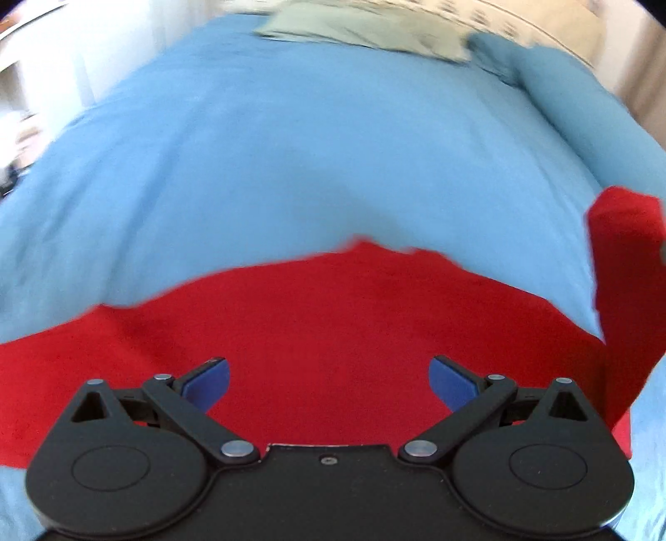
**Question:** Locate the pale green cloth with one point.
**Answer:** [361, 30]

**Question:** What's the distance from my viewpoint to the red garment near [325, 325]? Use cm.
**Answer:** The estimated depth of the red garment near [325, 325] from the camera is 25.5 cm.

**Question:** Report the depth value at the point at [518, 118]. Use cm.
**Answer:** The point at [518, 118] is at a depth of 57.7 cm.

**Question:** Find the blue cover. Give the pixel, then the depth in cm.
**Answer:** [312, 157], 37.3 cm

